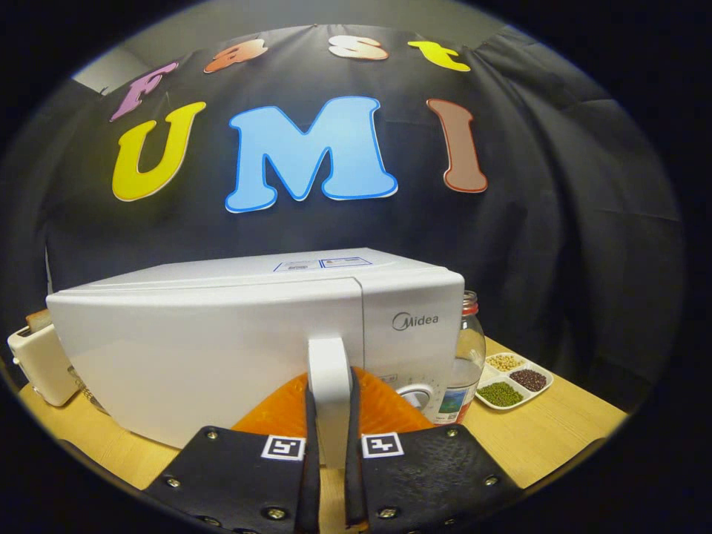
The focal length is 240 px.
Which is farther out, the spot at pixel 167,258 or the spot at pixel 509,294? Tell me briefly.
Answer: That's the spot at pixel 509,294.
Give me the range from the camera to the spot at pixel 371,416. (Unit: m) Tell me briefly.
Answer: It's roughly 0.085 metres from the lens.
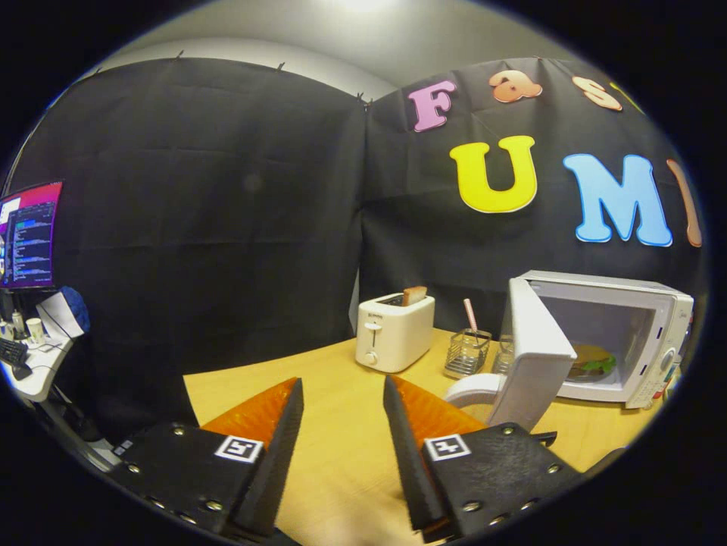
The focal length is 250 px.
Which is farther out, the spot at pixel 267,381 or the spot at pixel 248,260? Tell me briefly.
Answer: That's the spot at pixel 248,260.
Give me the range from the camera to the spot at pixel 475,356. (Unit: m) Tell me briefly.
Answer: It's roughly 0.473 metres from the lens.
